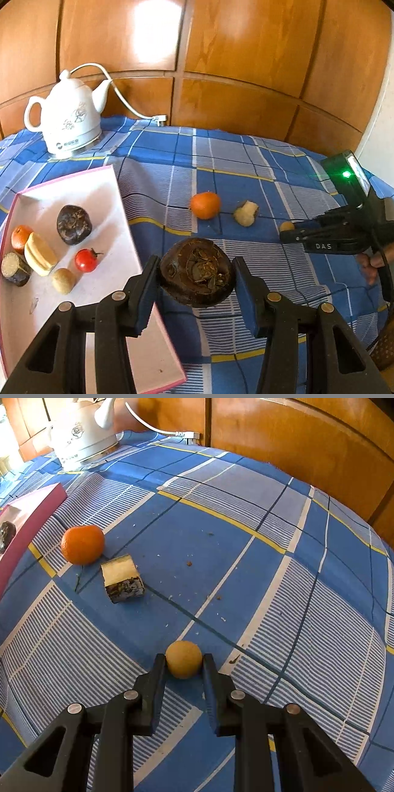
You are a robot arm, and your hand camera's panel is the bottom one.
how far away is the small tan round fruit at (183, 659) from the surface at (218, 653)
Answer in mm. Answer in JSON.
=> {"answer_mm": 30}
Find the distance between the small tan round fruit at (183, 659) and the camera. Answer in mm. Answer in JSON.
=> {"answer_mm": 106}
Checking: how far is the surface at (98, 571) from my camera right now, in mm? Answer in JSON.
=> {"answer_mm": 151}
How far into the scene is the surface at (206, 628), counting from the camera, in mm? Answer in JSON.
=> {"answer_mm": 133}
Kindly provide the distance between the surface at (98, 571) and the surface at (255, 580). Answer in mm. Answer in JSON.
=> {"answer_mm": 139}
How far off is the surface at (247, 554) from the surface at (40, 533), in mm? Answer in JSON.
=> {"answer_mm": 236}
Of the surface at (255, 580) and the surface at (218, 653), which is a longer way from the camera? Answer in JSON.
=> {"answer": "surface at (255, 580)"}
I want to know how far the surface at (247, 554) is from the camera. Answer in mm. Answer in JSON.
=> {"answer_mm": 166}
